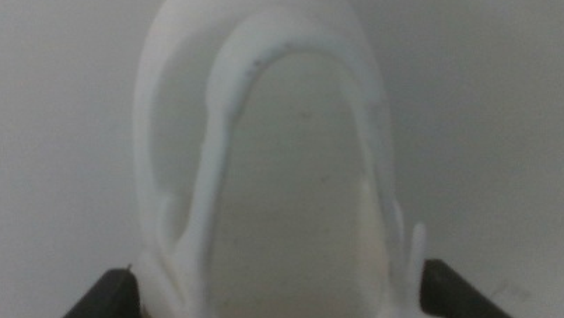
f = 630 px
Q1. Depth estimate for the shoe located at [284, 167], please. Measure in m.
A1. approx. 0.149 m

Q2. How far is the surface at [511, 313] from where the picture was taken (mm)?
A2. approx. 161 mm

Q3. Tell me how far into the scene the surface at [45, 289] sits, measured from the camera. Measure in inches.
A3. approx. 5.6 in

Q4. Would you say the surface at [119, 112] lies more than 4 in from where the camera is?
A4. yes

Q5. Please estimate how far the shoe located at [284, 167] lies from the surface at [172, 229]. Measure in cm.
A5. approx. 3.1 cm

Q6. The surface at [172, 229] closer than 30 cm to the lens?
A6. yes

